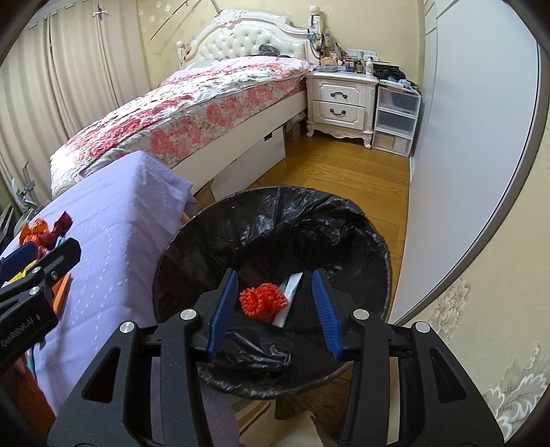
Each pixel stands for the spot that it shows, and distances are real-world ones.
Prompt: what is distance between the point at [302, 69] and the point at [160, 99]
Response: ~94.9cm

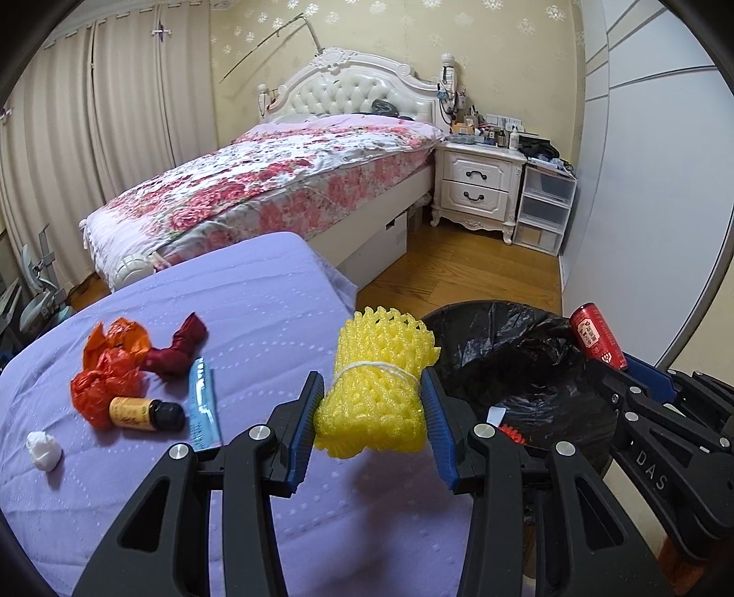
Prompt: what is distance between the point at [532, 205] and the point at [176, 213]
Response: ~170.5cm

